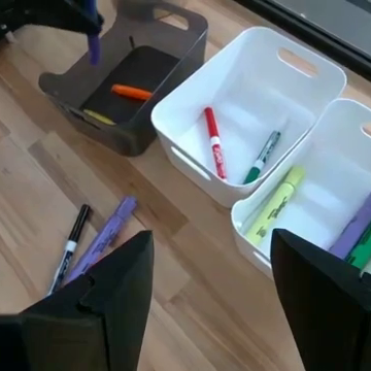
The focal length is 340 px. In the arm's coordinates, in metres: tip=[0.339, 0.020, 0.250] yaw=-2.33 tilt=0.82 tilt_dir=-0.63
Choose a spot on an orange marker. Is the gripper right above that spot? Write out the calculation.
Orange marker: at (129, 91)
Where the gripper would land: (229, 316)
Gap right in the image: about -0.123 m
Gap up in the image: about 0.289 m
Image right, in the arm's axes = (cos(yaw), sin(yaw)) = (cos(-2.33), sin(-2.33)) = (-0.688, -0.725)
Image up, in the arm's axes = (-sin(yaw), cos(yaw)) = (0.725, -0.688)
Move = gap right * image right + gap up * image up = -0.123 * (-0.688, -0.725) + 0.289 * (0.725, -0.688) = (0.294, -0.110) m
Goal = tip + move = (0.339, 0.020) + (0.294, -0.110) = (0.633, -0.090) m
Distance to move = sqrt(0.294^2 + (-0.110)^2) = 0.314 m
Lined up (within 0.02 m)? 0.314 >= 0.02, so no
